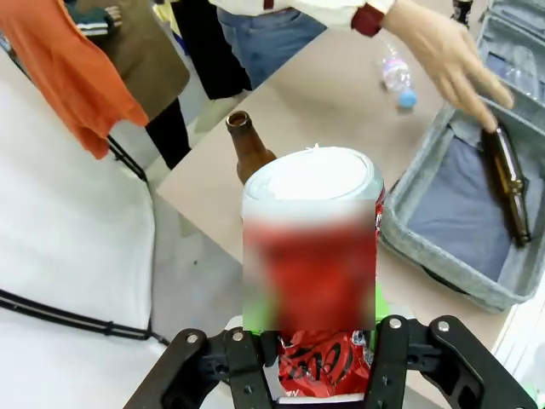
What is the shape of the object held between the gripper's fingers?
It is roughly cylindrical.

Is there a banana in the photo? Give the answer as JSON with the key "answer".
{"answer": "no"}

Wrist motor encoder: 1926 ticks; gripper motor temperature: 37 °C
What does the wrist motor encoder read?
The wrist motor encoder reads 1926 ticks.

The red can at 311,255 — depth (cm)? Reply in plain English.
Depth: 10.1 cm.

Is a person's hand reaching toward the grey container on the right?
Yes, a hand is reaching toward the grey container.

